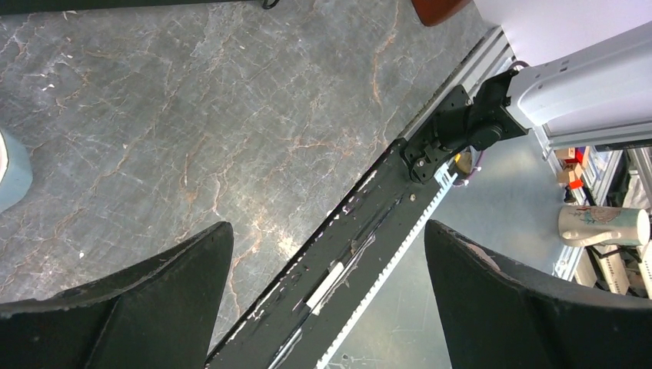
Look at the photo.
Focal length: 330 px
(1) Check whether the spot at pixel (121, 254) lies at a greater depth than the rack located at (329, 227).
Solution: No.
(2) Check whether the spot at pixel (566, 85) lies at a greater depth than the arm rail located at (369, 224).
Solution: No.
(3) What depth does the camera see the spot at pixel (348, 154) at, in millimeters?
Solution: From the lens, the spot at pixel (348, 154) is about 460 millimeters away.
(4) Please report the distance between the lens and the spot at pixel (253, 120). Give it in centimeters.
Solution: In this image, the depth of the spot at pixel (253, 120) is roughly 38.9 centimeters.
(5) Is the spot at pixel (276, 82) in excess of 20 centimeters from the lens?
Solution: Yes.
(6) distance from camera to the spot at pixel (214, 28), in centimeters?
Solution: The spot at pixel (214, 28) has a depth from the camera of 36.9 centimeters.
